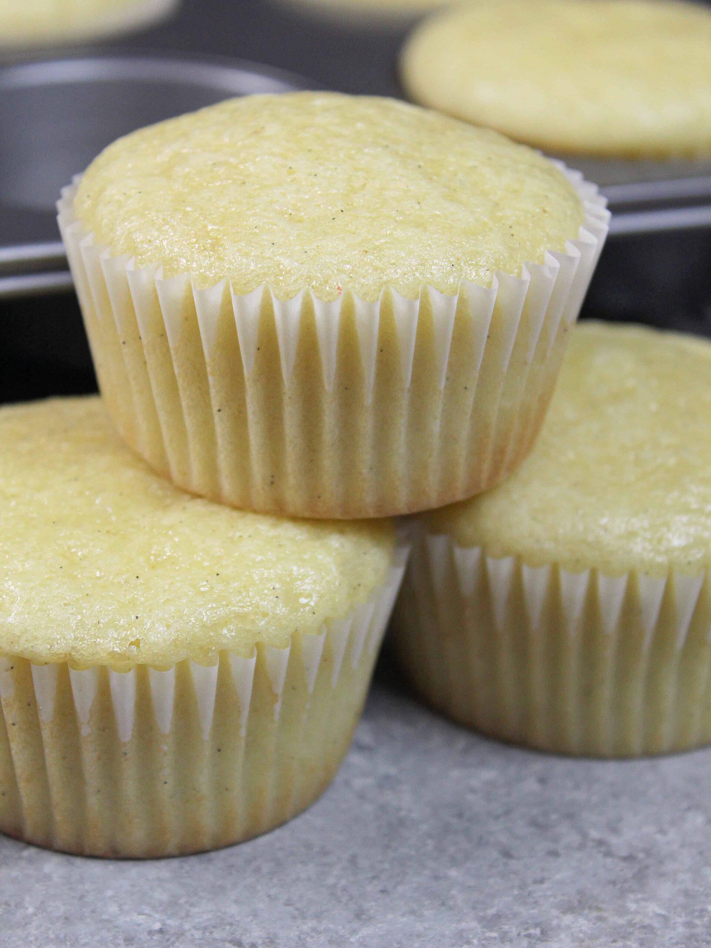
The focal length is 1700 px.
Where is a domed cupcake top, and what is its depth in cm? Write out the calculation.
Position in the image: (328, 199)
Edge pixels: (78, 192), (582, 207)
Size in the image = sqrt((582 - 78)^2 + (207 - 192)^2) = 504 px
True size: about 6.4 cm
Depth = focal length * true size / size in the image = 1700 * 6.4 / 504 = 21.6 cm
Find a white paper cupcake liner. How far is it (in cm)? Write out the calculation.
Position in the image: (331, 379)
Edge pixels: (99, 379), (555, 376)
Size in the image = sqrt((555 - 99)^2 + (379 - 376)^2) = 456 px
True size: about 5.8 cm
Depth = focal length * true size / size in the image = 1700 * 5.8 / 456 = 21.6 cm
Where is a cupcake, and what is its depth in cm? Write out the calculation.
Position in the image: (328, 298)
Edge pixels: (78, 286), (574, 313)
Size in the image = sqrt((574 - 78)^2 + (313 - 286)^2) = 497 px
True size: about 6.3 cm
Depth = focal length * true size / size in the image = 1700 * 6.3 / 497 = 21.5 cm
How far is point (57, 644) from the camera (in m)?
0.206
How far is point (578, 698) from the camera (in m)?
0.241
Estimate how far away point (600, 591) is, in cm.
22.9
